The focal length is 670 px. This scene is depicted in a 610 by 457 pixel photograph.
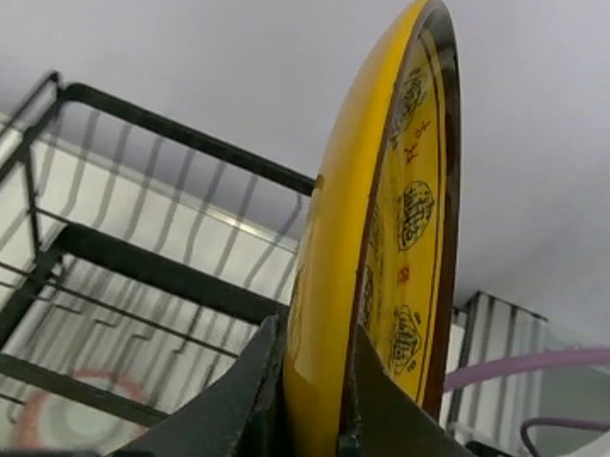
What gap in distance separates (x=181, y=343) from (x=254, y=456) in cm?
57.0

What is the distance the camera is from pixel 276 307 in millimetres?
625

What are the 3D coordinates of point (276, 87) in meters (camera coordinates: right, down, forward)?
(-0.027, -0.137, 0.663)

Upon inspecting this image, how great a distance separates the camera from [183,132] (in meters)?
0.478

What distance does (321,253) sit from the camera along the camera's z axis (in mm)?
97

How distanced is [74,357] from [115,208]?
186 millimetres

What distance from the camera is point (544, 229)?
0.686 meters

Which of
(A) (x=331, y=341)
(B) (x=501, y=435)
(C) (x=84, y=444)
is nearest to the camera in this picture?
(A) (x=331, y=341)

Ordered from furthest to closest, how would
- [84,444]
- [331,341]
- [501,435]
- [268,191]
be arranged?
[268,191], [501,435], [84,444], [331,341]

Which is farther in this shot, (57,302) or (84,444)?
(57,302)

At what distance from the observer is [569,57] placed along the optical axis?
545 millimetres

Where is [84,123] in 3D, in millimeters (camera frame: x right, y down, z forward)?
(-252, -119, 785)

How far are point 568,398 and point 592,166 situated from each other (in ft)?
0.928

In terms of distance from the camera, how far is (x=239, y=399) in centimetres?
9.7

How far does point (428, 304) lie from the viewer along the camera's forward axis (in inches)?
8.63

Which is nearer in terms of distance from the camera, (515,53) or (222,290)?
(515,53)

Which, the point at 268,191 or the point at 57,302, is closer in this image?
the point at 57,302

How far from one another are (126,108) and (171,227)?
27.2cm

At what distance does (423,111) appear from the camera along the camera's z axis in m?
0.189

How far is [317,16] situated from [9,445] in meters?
0.437

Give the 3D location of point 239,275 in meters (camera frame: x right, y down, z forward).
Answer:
(-0.069, 0.051, 0.719)

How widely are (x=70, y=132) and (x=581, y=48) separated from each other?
0.563 meters

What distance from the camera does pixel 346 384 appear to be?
92 millimetres
